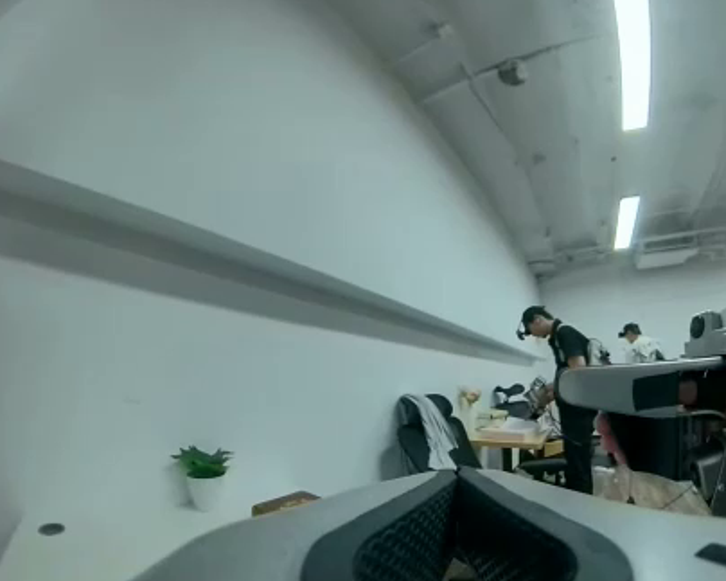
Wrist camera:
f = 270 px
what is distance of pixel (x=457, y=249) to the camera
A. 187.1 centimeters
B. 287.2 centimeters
A.
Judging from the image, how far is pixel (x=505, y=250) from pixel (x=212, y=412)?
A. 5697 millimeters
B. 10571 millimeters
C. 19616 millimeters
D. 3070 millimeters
D.
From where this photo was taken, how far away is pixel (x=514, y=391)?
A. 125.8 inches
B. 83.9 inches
B.
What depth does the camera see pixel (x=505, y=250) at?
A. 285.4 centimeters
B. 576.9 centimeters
A.
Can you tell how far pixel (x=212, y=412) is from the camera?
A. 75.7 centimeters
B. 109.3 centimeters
A.
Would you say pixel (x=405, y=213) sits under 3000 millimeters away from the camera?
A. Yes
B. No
A.
